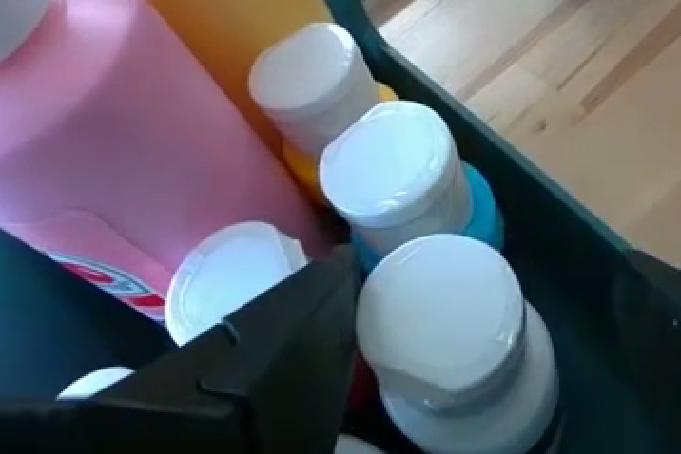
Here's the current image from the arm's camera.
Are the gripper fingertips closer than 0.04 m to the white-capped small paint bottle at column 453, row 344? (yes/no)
Yes.
